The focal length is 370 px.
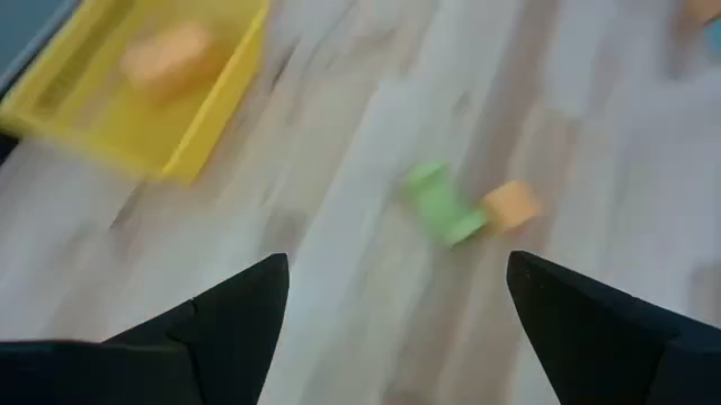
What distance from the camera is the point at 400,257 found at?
0.895ft

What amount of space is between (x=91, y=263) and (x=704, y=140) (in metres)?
0.513

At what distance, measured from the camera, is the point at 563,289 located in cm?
8.0

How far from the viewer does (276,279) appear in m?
0.094

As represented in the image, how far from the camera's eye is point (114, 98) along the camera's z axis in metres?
0.283

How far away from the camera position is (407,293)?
0.870 ft

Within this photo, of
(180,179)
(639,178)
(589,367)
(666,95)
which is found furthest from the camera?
(666,95)

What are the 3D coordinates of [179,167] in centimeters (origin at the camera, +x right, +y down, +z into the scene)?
(-11.8, -2.5, 23.2)

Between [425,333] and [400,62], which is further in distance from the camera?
[400,62]

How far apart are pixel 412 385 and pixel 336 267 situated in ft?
0.315

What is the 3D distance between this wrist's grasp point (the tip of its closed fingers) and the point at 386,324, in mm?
162

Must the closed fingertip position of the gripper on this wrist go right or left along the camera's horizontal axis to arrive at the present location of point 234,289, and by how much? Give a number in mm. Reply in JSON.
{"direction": "left", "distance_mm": 38}

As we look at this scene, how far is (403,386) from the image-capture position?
0.809ft

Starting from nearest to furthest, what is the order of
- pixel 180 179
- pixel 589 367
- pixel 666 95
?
pixel 589 367
pixel 180 179
pixel 666 95

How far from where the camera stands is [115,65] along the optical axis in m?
0.276

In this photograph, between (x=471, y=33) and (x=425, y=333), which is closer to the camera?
(x=425, y=333)

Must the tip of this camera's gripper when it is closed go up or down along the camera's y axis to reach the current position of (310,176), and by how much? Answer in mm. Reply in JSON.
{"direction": "up", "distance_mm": 43}

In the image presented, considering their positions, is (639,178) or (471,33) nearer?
(639,178)

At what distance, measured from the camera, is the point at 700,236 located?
0.972 feet

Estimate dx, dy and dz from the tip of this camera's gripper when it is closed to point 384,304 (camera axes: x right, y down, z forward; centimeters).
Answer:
(0.5, 5.1, 15.2)

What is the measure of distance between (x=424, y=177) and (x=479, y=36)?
0.171 meters

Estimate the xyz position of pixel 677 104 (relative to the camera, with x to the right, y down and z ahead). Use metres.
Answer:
(0.291, -0.095, 0.335)

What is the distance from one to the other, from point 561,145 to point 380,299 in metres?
0.204

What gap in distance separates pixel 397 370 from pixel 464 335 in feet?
0.178

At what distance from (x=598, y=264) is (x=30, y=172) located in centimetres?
43.7

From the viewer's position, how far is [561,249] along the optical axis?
284mm

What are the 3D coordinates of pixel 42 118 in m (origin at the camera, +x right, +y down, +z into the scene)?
(-0.215, -0.059, 0.241)
